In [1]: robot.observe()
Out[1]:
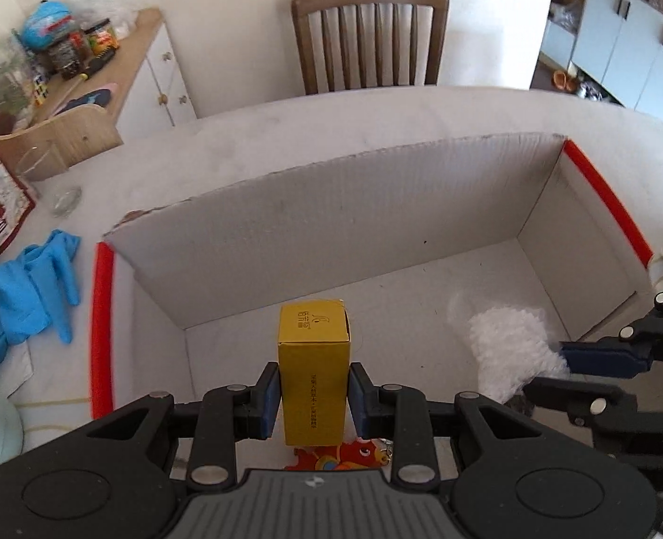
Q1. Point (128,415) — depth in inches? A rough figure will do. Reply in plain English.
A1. That's 3 inches.

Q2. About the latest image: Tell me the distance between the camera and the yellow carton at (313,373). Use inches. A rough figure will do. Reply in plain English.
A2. 5 inches, roughly.

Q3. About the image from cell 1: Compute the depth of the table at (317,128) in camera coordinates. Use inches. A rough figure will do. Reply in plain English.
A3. Roughly 14 inches.

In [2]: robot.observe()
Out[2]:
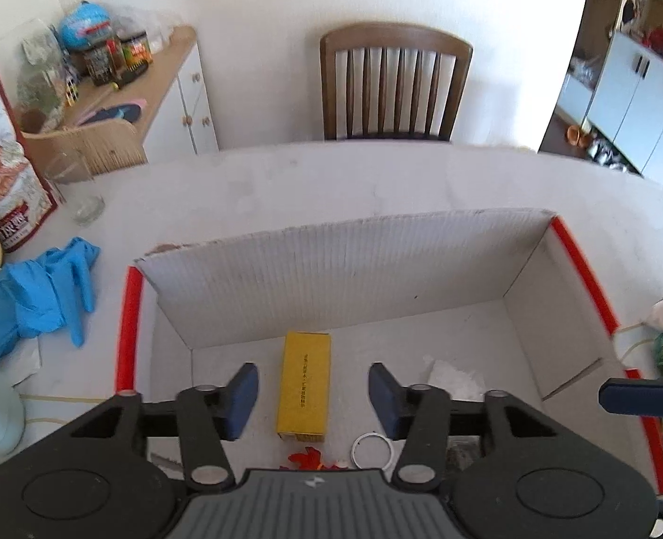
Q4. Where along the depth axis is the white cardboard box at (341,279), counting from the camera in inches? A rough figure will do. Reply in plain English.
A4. I'd say 9 inches.

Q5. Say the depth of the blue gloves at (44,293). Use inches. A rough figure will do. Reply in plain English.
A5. It's about 10 inches away.

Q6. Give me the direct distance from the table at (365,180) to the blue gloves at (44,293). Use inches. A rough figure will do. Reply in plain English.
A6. Around 14 inches.

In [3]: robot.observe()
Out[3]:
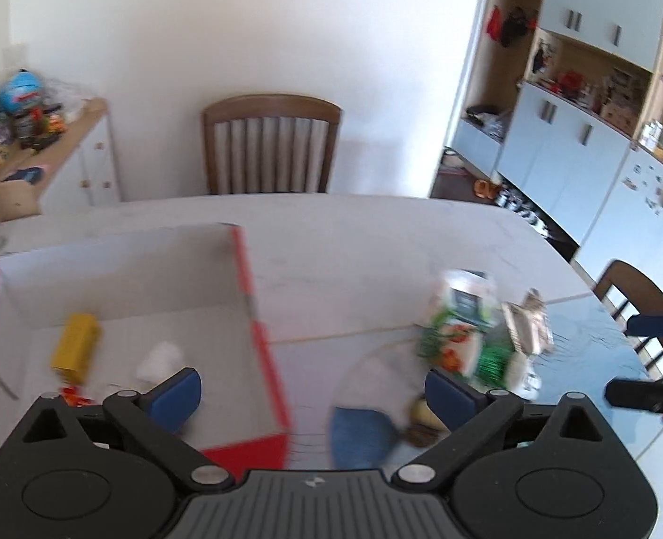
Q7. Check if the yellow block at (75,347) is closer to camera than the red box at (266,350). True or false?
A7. False.

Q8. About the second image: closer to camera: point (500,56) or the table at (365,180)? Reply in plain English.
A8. The table at (365,180) is the nearer one.

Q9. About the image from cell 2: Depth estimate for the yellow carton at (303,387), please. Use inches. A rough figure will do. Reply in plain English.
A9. Around 8 inches.

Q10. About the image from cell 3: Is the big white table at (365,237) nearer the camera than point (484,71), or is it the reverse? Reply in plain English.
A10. It's the big white table at (365,237).

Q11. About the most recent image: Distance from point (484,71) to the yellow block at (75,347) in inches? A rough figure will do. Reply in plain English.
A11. My estimate is 134 inches.

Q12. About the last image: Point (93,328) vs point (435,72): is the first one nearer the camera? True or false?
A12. True.

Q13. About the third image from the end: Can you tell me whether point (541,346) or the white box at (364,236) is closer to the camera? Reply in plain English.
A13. It looks like point (541,346) is nearer.

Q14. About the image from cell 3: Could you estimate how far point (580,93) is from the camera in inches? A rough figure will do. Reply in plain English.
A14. It's roughly 74 inches from the lens.

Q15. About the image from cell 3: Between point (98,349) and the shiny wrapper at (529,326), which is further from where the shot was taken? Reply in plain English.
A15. The shiny wrapper at (529,326).

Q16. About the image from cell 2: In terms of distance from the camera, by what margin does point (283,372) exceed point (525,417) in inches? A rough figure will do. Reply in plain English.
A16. About 6 inches further away.

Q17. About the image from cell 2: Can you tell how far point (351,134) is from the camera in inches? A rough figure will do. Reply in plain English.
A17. The camera is 41 inches from point (351,134).

